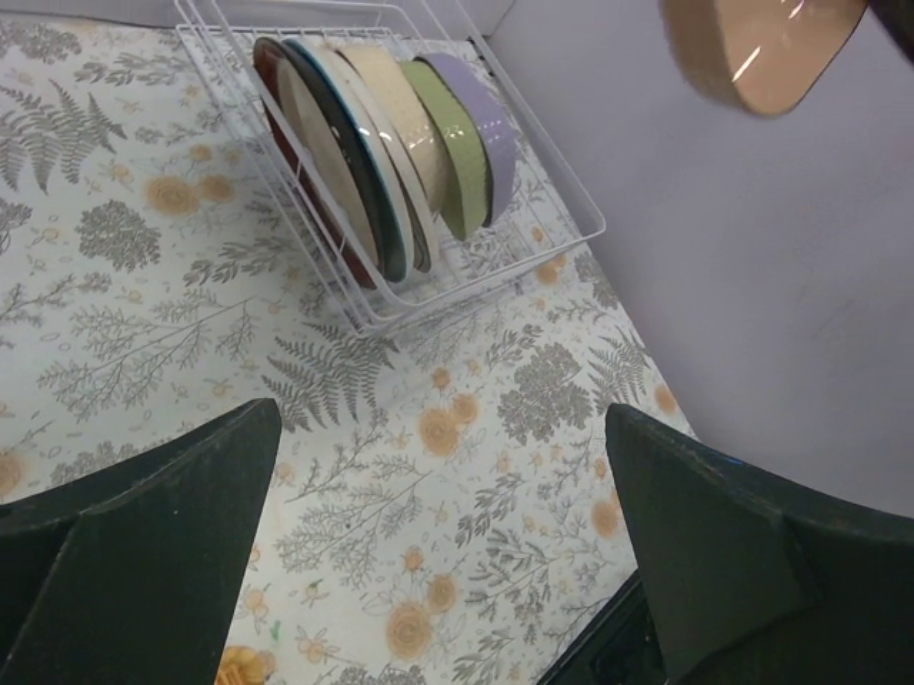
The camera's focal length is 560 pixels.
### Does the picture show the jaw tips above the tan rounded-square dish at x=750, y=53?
no

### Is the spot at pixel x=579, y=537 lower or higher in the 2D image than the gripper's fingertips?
lower

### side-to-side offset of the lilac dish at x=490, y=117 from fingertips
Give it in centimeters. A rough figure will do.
right: 3

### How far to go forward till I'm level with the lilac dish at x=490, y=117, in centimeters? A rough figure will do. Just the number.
34

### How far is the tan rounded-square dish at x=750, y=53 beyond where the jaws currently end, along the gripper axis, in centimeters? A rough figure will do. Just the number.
15

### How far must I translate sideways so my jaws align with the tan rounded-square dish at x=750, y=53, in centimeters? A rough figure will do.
right: 12

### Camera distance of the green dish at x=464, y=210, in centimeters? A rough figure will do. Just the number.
46

